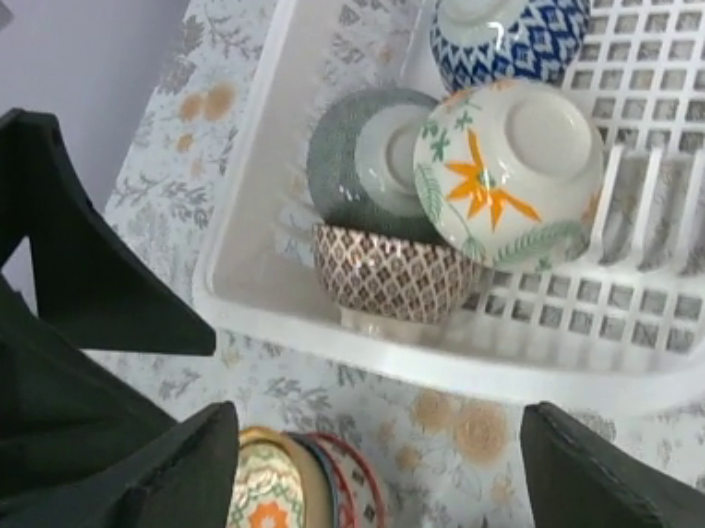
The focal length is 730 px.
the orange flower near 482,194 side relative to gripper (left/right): right
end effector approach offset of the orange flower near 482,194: 22.7 centimetres
